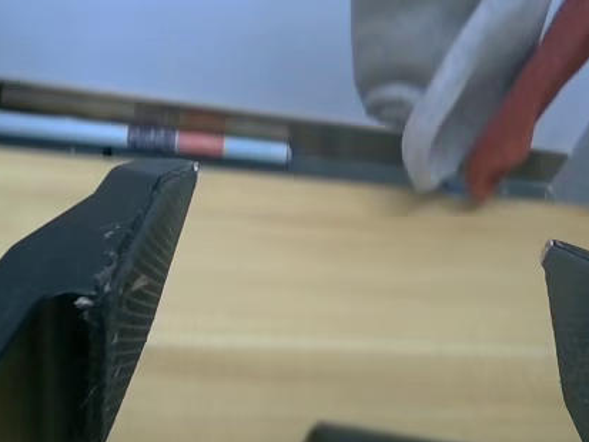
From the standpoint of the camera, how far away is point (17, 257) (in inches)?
2.60

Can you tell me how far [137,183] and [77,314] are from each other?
0.080 feet

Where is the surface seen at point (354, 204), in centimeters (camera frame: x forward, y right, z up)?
(33.1, 3.5, 1.0)

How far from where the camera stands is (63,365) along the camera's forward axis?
6.6cm

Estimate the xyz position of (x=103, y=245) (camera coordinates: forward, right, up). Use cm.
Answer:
(6.9, -2.3, -0.3)

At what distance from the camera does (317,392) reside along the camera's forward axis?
24.9 centimetres

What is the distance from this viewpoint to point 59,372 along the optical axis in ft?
0.215

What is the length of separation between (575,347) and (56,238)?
0.253 feet

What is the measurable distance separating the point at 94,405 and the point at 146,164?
0.037 metres

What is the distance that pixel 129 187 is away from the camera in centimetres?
8.0

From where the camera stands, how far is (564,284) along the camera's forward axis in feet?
0.307

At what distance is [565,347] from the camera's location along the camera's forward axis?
0.294 ft

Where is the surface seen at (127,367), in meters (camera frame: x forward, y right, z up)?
(0.075, -0.021, -0.019)

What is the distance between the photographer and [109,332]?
6.5cm

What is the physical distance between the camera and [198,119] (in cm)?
103.6
